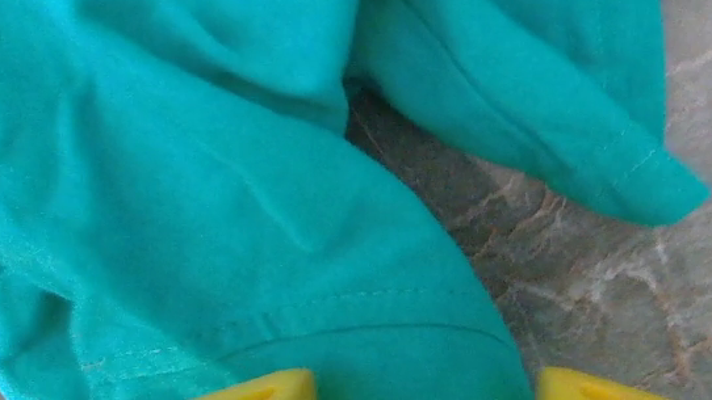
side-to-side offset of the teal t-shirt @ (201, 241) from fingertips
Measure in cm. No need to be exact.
left: 4
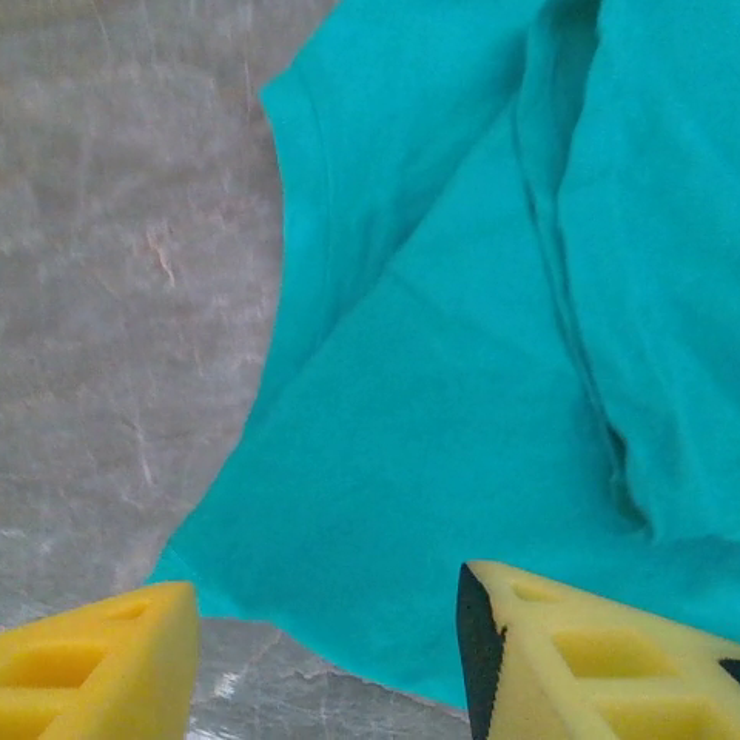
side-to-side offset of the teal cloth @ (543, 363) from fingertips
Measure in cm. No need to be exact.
right: 6
